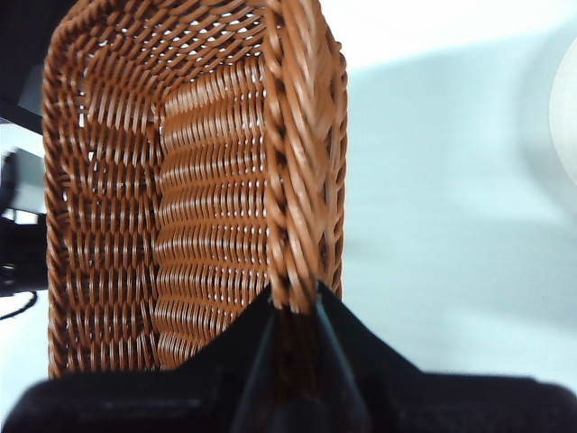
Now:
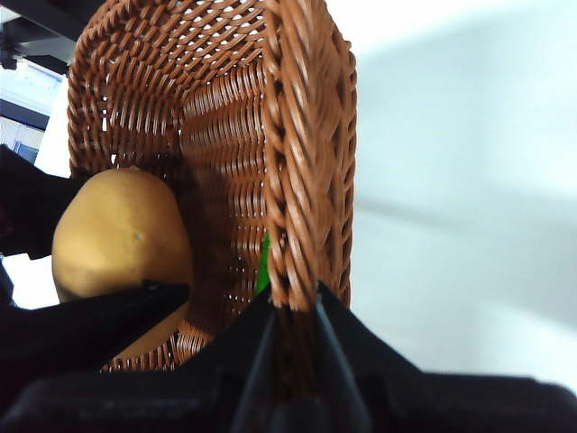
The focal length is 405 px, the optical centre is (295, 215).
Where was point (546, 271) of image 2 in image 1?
[346, 252]
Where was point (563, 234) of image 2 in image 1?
[354, 228]
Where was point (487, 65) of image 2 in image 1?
hidden
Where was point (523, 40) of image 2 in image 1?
hidden
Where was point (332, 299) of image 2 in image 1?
on the gripper
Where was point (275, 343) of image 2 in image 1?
on the gripper
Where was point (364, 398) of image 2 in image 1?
on the gripper
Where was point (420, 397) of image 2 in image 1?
on the gripper
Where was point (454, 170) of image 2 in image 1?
hidden
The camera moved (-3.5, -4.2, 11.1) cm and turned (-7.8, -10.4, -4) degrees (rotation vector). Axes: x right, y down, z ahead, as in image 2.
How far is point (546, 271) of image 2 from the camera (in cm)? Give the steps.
Match in image 1: (346, 252)
Lens distortion: small
With the camera's turn undone = (346, 252) rotated by (7.8, 10.4, 4) degrees = (422, 203)
Parallax in x = 422 - 546 = -124 px
Pixels from centre = 422 - 295 = 127 px
Depth = (focal length · move right - pixels from centre · move ahead) / parallax = (405 · (-3.5) - 127 · 11.1) / (-124) = (-1417.5 - 1409.7) / (-124) = -2827.2 / (-124) = 22.8 cm
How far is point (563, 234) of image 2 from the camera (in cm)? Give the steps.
Match in image 1: (354, 228)
Lens distortion: small
With the camera's turn undone = (354, 228) rotated by (7.8, 10.4, 4) degrees = (433, 179)
Parallax in x = 433 - 563 = -130 px
Pixels from centre = 433 - 295 = 138 px
Depth = (focal length · move right - pixels from centre · move ahead) / parallax = (405 · (-3.5) - 138 · 11.1) / (-130) = (-1417.5 - 1531.8) / (-130) = -2949.3 / (-130) = 22.7 cm
